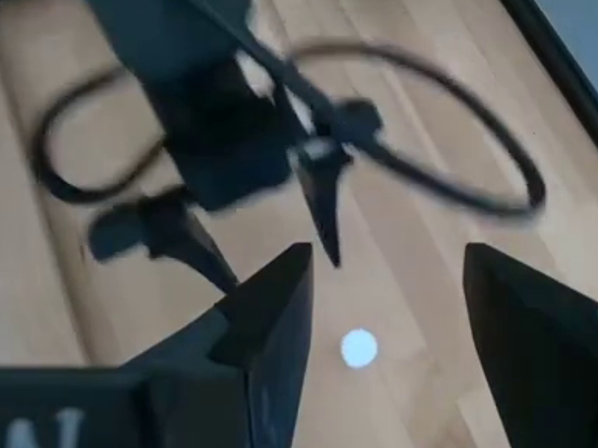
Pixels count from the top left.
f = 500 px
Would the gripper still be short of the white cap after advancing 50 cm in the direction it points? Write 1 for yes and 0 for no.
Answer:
0
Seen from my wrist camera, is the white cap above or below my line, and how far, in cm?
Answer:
down: 21.9 cm
